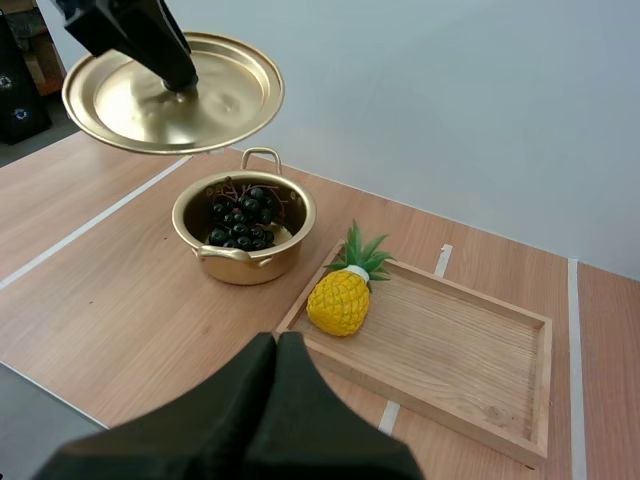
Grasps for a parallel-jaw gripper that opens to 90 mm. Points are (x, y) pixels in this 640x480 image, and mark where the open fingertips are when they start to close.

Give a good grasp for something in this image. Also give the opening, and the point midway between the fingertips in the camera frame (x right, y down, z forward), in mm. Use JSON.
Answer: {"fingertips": [[313, 268], [377, 293]], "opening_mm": 77, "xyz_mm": [25, 41, 433]}

